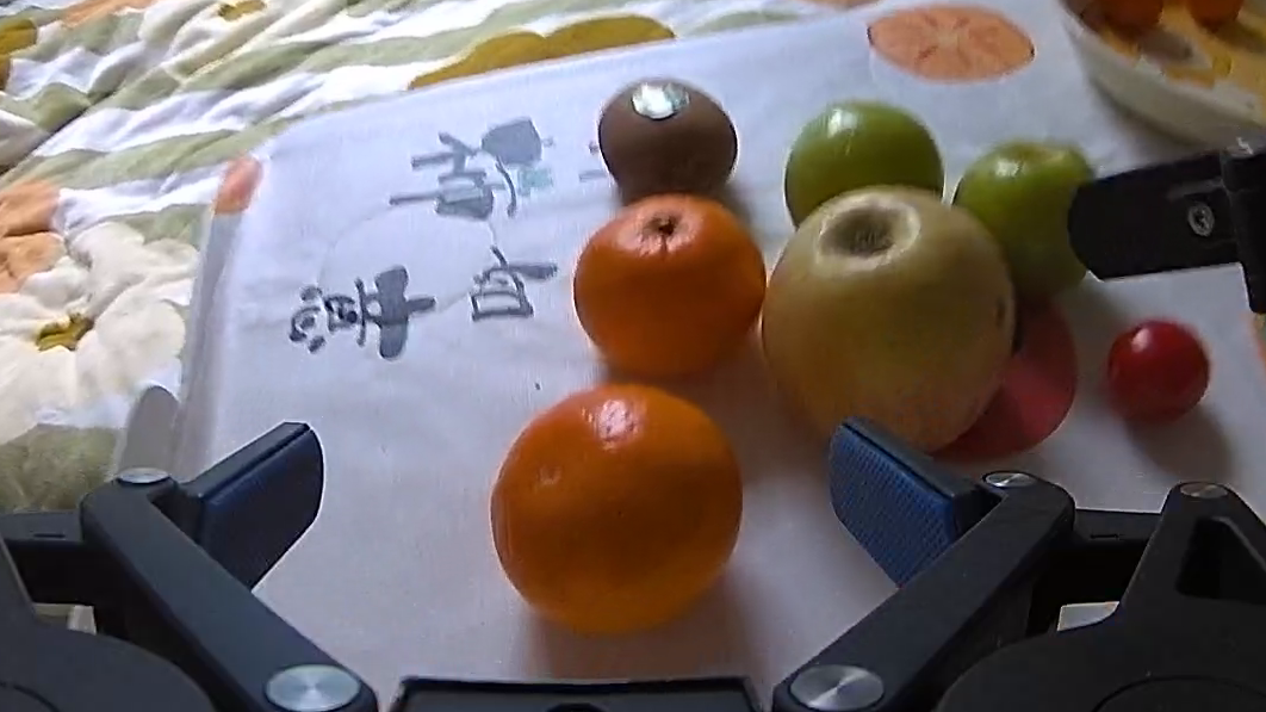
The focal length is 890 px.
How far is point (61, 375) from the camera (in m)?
0.586
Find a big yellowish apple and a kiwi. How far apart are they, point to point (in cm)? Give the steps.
Big yellowish apple: at (891, 296), depth ≈ 20.7 cm
Kiwi: at (665, 134), depth ≈ 31.5 cm
Offset in the image plane ≈ 6.7 cm
Depth offset = 31.5 − 20.7 = 10.8 cm
Total distance = √(offset in the image plane² + depth offset²) = √(6.7² + 10.8²) = 12.7 cm
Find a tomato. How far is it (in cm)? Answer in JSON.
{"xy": [1156, 365], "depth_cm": 21.1}
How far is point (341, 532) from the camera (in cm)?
24.0
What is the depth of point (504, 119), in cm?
40.2
